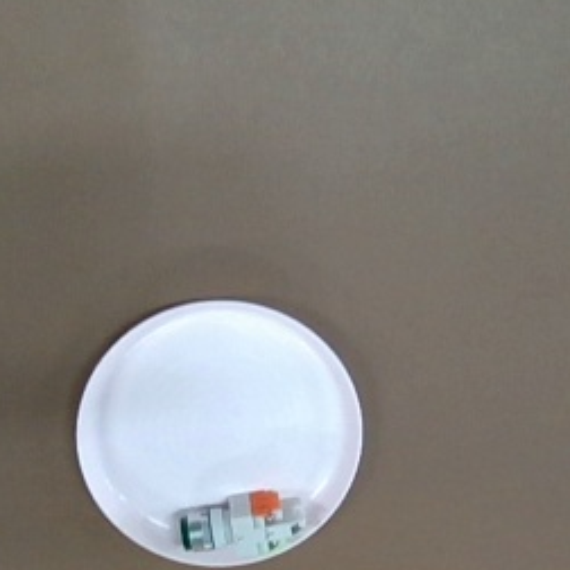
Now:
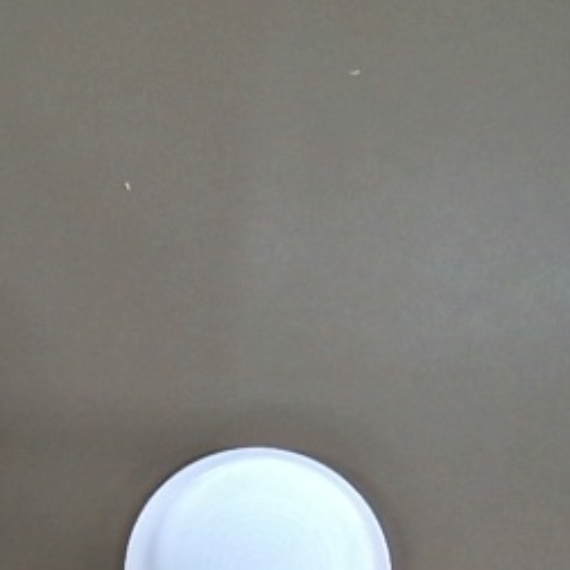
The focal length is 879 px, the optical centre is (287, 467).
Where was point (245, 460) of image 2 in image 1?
[187, 317]
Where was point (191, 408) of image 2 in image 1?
[114, 266]
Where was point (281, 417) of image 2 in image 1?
[217, 261]
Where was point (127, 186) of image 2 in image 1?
out of view
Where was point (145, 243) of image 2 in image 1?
[21, 76]
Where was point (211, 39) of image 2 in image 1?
out of view
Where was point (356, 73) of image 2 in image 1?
out of view
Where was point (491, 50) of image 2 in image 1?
out of view
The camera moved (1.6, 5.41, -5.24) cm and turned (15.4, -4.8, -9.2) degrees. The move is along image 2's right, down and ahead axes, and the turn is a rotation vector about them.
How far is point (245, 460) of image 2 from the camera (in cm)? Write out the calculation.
Match in image 1: (187, 317)
Lens distortion: small
With the camera's turn undone = (187, 317) rotated by (-15.4, 4.8, 9.2) degrees = (268, 546)
Disparity in y = 546 - 460 = 86 px
Pixels from centre = 546 - 467 = 79 px
Depth = (focal length · move down - pixels from centre · move ahead) / disparity = (879 · 5.41 - 79 · (-5.24)) / 86 = (4755.39 - (-413.96)) / 86 = 5169.35 / 86 = 60.1 cm
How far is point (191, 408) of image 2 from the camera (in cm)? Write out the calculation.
Match in image 1: (114, 266)
Lens distortion: small
With the camera's turn undone = (114, 266) rotated by (-15.4, 4.8, 9.2) degrees = (208, 488)
Disparity in y = 488 - 408 = 80 px
Pixels from centre = 488 - 467 = 21 px
Depth = (focal length · move down - pixels from centre · move ahead) / disparity = (879 · 5.41 - 21 · (-5.24)) / 80 = (4755.39 - (-110.04)) / 80 = 4865.43 / 80 = 60.8 cm
